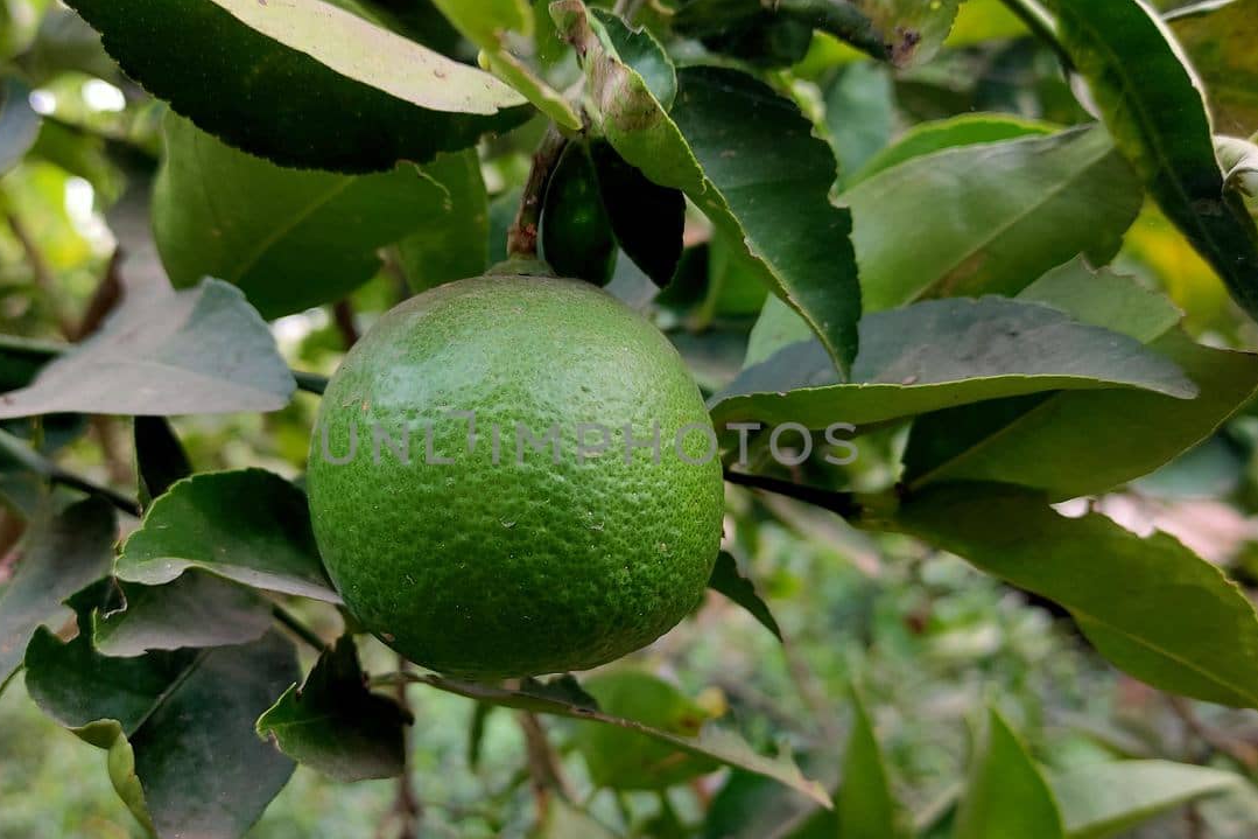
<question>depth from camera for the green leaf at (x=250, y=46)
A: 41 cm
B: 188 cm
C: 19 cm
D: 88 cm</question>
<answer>C</answer>
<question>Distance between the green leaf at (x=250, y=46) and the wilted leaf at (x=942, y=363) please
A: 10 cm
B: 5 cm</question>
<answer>A</answer>
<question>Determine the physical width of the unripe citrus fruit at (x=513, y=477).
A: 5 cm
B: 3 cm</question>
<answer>A</answer>
